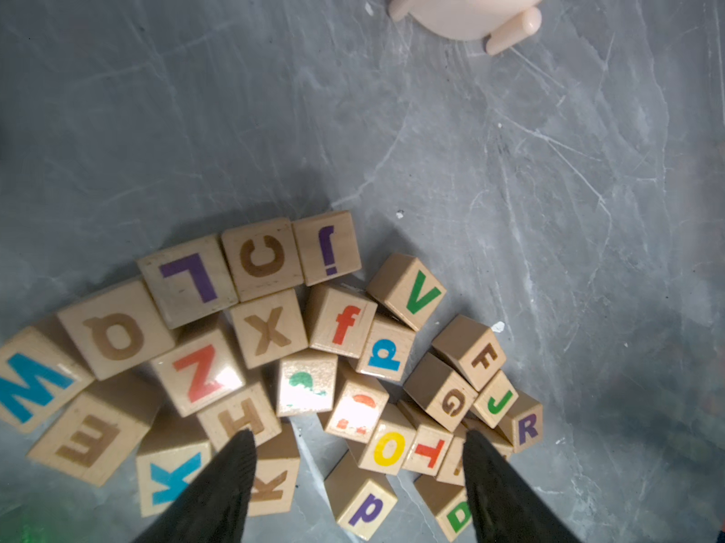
Estimate the distance that separates point 166,203 and point 320,214. (in centimeters)
7.1

Which one is farther, camera-wise: point 192,289 or point 312,376?
point 312,376

Now find how far point 582,459 is from point 346,291. (in centimeters)
32.0

Give me the depth of point 346,291. (in centimeters)
16.3

